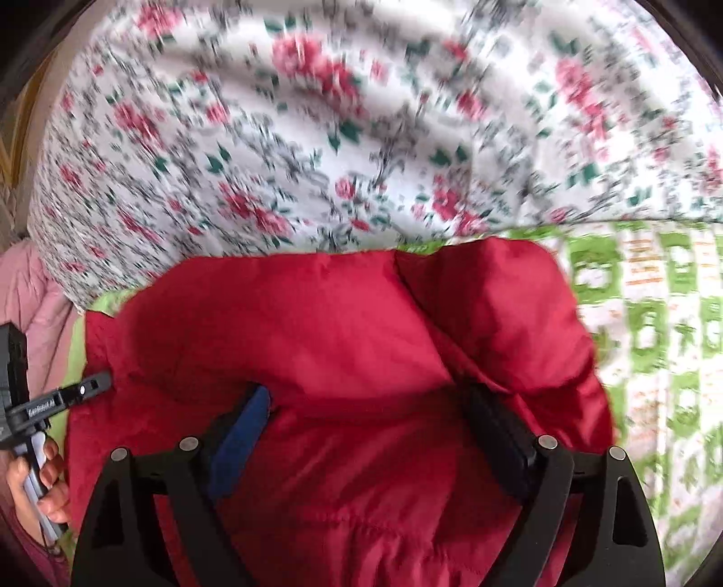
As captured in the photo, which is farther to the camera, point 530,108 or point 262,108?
point 262,108

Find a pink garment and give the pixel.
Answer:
(27, 294)

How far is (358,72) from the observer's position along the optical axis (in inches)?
3.79

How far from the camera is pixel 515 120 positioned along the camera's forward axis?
3.88 inches

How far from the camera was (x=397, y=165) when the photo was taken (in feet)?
0.459

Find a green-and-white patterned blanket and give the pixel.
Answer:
[655,316]

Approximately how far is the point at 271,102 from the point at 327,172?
5.5 centimetres

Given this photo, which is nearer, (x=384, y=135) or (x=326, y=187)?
(x=384, y=135)

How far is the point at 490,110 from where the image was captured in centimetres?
9.9

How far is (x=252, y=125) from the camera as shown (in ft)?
0.410

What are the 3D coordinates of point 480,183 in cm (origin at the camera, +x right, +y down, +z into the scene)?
(6.5, -7.1, 13.7)

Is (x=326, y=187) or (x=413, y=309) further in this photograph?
(x=326, y=187)

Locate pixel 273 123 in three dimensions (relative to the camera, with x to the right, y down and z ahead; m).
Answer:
(-0.052, -0.104, 0.124)

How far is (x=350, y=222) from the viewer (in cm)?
17.7

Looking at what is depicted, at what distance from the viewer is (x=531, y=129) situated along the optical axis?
0.100 m

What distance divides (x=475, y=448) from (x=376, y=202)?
14.3 cm

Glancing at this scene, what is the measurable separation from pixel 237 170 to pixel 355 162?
77 mm

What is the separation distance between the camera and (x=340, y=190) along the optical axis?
0.521 feet
